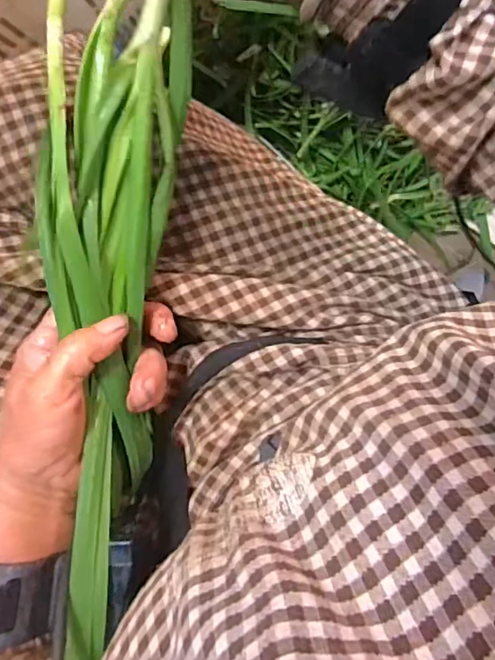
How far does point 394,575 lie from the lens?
19.1cm

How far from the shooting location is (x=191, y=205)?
33.8 cm

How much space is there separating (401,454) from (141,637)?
133mm

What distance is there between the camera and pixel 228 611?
202 mm

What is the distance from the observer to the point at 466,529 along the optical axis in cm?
17.7

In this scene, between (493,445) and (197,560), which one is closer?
(493,445)

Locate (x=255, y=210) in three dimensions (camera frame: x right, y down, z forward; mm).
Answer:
(6, -85, 352)

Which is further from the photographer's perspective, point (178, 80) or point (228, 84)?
point (228, 84)

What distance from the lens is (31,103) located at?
31.6 cm

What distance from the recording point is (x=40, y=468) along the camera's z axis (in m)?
0.291

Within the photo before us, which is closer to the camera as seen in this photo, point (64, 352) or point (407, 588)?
point (407, 588)

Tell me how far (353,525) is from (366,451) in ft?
0.096

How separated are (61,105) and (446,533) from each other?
279 mm

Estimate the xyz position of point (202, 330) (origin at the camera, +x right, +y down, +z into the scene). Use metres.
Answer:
(-0.028, -0.003, 0.358)

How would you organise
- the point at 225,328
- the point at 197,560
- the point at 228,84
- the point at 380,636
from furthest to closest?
the point at 228,84
the point at 225,328
the point at 197,560
the point at 380,636

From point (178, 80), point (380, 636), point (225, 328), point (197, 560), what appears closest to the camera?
point (380, 636)

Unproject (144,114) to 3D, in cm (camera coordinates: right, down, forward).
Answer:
(-5.6, -11.9, 27.5)

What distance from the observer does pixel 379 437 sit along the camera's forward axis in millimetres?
220

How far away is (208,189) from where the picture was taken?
13.52 inches

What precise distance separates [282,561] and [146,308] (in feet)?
0.536

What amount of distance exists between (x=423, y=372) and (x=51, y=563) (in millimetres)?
217

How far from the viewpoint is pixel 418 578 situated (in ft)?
0.606

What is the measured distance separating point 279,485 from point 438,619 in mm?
90
